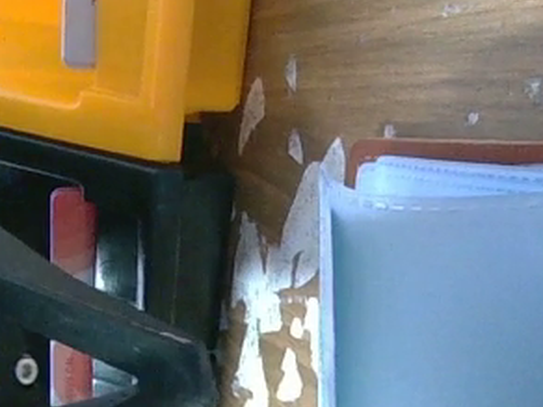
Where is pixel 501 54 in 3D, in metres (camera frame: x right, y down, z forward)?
(0.036, -0.023, 0.115)

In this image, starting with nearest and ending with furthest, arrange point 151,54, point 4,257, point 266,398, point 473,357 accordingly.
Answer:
1. point 473,357
2. point 4,257
3. point 151,54
4. point 266,398

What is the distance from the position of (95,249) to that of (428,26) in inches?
5.03

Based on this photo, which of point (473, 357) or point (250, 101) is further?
point (250, 101)

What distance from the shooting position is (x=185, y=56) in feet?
0.631

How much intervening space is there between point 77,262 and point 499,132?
0.472ft

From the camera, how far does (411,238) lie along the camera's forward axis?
0.096m

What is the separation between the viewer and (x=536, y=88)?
0.107 metres

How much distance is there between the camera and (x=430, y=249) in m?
0.094

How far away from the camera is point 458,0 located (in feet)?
0.414

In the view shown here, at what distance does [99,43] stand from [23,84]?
0.033 metres

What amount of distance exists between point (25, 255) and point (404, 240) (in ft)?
0.282

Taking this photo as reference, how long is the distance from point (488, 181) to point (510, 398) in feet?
0.113

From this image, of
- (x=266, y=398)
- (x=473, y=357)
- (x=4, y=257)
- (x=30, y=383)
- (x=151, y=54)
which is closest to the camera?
(x=473, y=357)

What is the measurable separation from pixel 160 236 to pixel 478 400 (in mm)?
134

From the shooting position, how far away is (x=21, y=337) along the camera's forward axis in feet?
0.558

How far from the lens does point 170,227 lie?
210 millimetres

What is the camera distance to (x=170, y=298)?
220 mm

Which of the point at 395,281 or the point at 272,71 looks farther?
the point at 272,71

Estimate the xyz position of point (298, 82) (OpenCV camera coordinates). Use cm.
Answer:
(0.7, -3.0, 19.0)

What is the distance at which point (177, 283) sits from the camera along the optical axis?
0.228 m

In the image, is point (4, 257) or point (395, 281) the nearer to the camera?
point (395, 281)

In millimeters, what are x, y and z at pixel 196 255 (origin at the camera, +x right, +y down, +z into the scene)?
(-23, 17, 231)
